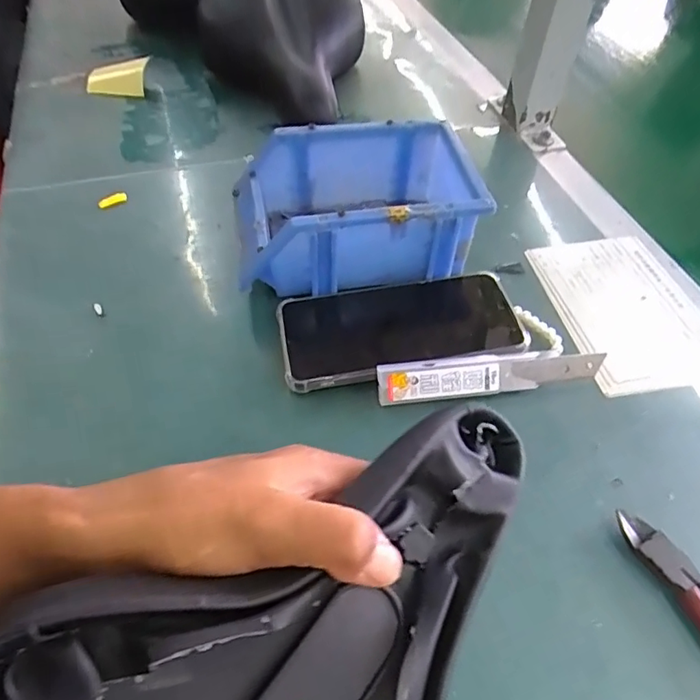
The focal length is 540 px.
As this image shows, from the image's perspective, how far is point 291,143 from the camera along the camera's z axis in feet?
1.42

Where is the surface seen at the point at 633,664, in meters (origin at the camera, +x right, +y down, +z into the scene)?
(0.140, 0.156, 0.269)

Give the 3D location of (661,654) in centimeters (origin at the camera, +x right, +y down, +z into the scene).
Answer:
(15.7, 15.4, 27.4)

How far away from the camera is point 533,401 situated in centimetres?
35.9

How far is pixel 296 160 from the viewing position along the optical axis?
1.463 feet

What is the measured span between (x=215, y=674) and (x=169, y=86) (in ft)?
2.14

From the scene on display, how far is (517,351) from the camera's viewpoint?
1.201ft

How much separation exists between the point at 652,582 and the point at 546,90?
0.47m

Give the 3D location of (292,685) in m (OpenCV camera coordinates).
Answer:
(-0.019, 0.112, 0.181)

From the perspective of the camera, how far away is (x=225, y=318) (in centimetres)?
41.1

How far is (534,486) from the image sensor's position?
1.043 ft

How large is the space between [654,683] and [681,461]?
13.3 centimetres

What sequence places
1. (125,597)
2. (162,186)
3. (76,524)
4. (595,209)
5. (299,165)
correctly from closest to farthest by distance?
(125,597)
(76,524)
(299,165)
(162,186)
(595,209)

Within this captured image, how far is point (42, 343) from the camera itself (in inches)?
15.83

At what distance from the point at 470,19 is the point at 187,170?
0.96 metres

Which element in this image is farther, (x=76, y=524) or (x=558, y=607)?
(x=558, y=607)

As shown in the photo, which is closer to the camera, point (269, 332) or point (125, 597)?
point (125, 597)

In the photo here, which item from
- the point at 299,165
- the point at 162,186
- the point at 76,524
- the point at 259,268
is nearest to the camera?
the point at 76,524

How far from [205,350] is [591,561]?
28.9 centimetres

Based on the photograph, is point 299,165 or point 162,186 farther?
point 162,186

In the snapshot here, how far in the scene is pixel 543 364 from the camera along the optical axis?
36.6cm

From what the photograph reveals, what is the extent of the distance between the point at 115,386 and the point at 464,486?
0.29 m

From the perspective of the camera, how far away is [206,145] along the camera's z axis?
0.57m
